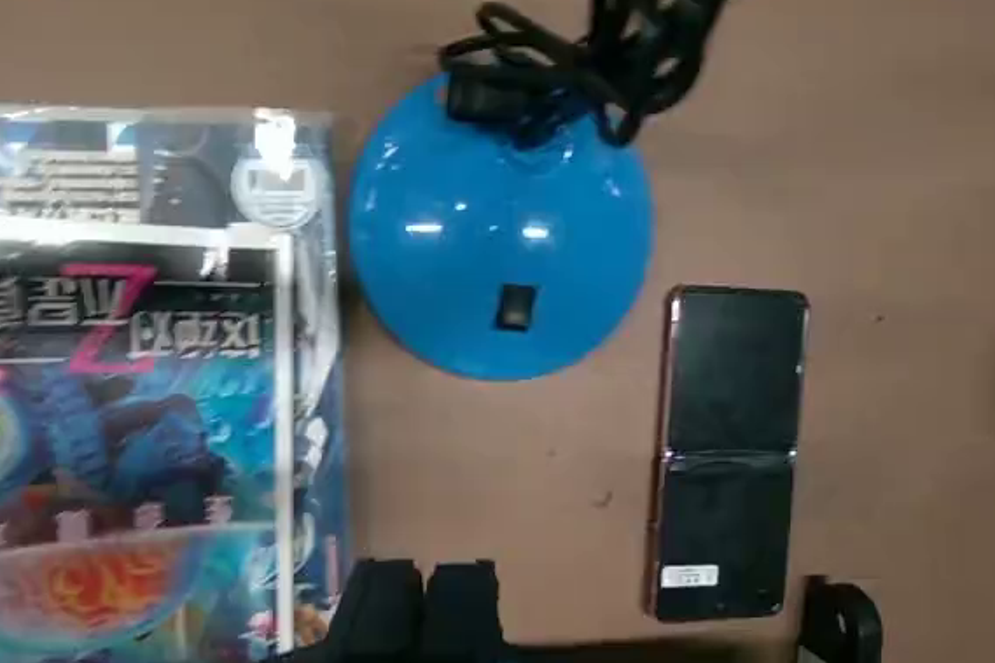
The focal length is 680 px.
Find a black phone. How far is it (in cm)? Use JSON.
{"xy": [731, 387], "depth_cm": 33.4}
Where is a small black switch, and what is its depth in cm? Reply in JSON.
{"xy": [514, 314], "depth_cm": 27.7}
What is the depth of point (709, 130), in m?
0.321
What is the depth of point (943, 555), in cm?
37.8
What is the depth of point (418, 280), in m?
0.294
